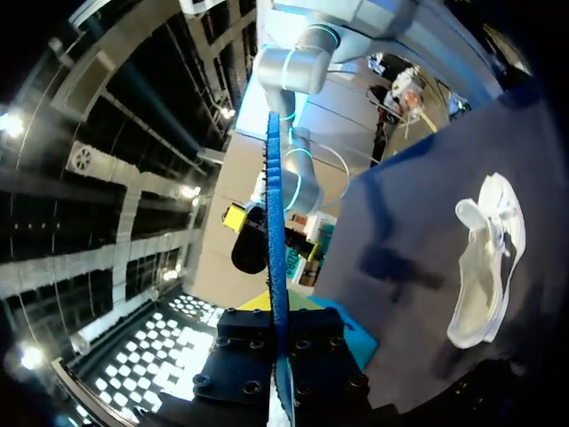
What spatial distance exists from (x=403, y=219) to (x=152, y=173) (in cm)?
541.9

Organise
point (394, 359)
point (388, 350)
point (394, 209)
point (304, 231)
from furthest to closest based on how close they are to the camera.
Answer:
point (304, 231) > point (394, 209) > point (388, 350) > point (394, 359)

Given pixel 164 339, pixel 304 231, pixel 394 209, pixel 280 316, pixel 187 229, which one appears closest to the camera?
pixel 280 316

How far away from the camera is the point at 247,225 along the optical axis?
298 mm

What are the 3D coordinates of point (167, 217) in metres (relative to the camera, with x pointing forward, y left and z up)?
(5.505, 3.894, 0.019)

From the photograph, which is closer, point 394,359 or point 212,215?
point 394,359

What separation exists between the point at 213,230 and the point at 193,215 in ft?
16.120

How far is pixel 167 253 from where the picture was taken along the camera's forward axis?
19.487 feet

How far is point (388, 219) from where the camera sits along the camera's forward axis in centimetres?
57.1

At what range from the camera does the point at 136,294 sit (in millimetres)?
4419

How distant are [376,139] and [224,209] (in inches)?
90.43

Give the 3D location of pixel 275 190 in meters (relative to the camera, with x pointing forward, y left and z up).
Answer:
(0.087, 0.004, 0.013)

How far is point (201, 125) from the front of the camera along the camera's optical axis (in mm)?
5182

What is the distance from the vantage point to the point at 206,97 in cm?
469.5

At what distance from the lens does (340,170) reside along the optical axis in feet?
7.267

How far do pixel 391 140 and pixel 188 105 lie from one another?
5.222 meters

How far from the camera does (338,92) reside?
2.152m

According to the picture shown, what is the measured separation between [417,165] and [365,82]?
2584mm

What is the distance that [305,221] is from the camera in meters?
2.160

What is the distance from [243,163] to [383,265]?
201.9 centimetres

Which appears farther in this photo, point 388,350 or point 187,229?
point 187,229

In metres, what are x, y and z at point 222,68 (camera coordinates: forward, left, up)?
(4.428, 1.954, 4.869)

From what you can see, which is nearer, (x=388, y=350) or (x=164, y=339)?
(x=388, y=350)
